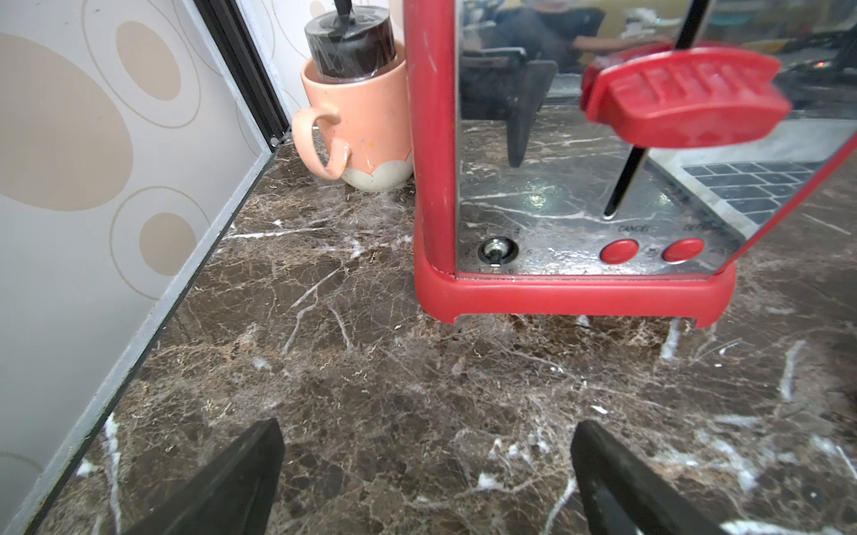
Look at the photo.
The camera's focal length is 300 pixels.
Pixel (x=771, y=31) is 6 inches above the counter.
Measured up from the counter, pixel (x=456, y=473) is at 0 inches.
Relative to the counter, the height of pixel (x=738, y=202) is 3 inches.
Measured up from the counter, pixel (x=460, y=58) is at 6 inches.
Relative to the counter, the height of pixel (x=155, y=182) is 1 inch.
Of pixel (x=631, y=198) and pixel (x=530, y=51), pixel (x=631, y=198) is lower.
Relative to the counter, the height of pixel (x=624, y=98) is 5 inches.
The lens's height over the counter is 7 inches.
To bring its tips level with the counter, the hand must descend 3 inches.
